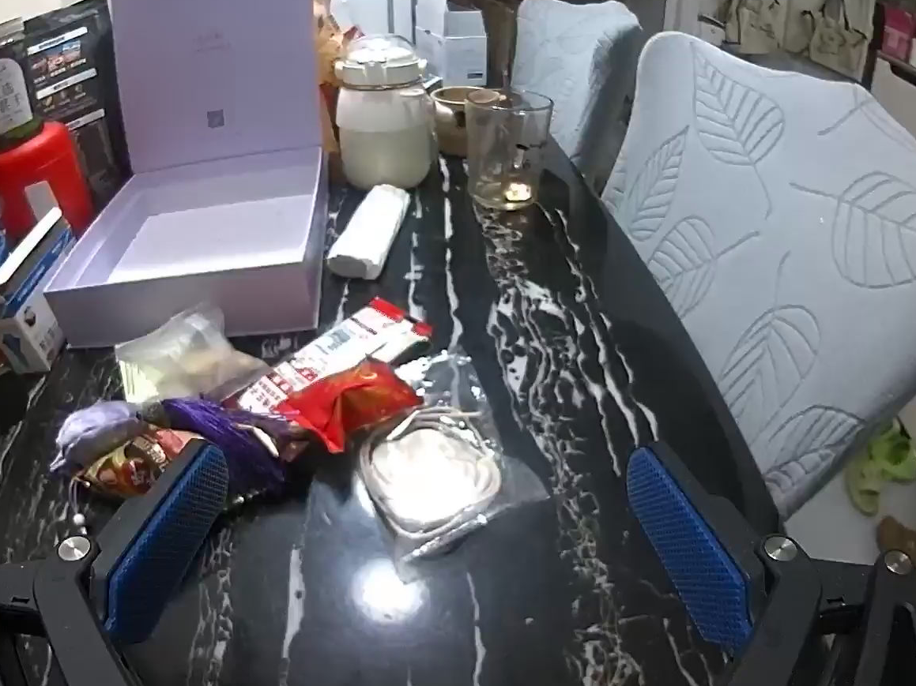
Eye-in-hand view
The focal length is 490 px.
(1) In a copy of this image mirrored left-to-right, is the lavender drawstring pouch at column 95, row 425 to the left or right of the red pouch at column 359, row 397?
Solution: right
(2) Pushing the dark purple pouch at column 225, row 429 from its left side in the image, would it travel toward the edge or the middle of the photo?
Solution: the middle
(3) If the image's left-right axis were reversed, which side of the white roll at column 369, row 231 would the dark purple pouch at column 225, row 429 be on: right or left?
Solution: right
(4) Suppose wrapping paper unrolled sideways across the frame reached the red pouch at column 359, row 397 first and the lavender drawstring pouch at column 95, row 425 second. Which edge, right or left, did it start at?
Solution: right
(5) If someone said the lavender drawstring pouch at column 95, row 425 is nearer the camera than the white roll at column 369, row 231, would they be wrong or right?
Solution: right
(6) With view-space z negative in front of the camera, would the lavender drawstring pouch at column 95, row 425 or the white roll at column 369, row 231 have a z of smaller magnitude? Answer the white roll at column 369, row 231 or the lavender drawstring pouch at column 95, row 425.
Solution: the lavender drawstring pouch
